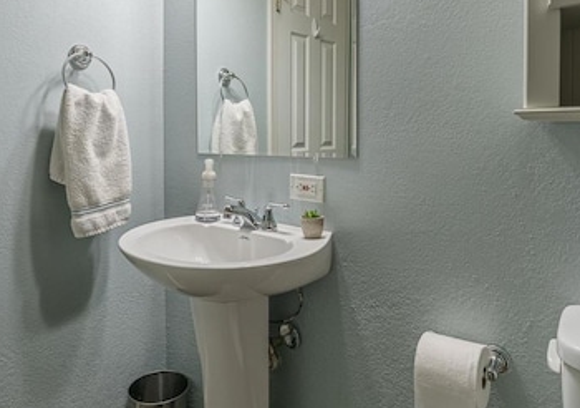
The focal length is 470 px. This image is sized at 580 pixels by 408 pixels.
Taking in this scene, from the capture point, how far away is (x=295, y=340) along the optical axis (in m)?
1.31

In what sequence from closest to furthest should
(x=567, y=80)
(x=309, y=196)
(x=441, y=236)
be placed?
(x=567, y=80) → (x=441, y=236) → (x=309, y=196)

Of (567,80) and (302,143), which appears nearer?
(567,80)

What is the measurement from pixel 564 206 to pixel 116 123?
1167mm

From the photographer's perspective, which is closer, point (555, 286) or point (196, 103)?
point (555, 286)

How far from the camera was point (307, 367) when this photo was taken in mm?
1305

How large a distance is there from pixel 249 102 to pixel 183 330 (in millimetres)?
835

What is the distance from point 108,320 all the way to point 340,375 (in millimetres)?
790

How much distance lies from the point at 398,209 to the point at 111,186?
0.84m

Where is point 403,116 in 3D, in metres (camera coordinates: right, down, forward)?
(0.26, -0.20, 1.07)

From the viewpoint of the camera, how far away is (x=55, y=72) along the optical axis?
4.31 ft

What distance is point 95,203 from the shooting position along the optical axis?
1.33 metres

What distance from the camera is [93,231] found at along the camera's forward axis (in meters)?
1.32

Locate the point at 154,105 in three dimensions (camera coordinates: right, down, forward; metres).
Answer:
(-0.48, -0.35, 1.60)

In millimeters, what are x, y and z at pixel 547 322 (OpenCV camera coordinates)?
(502, 229, 948)

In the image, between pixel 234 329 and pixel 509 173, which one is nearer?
pixel 509 173

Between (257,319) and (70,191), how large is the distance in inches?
24.8

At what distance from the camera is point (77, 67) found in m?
1.36

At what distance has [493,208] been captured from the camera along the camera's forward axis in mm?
979

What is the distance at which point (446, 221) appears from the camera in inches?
40.9

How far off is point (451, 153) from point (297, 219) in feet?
1.50

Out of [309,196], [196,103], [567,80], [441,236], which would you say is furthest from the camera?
[196,103]

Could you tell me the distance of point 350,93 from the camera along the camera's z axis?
3.79 ft
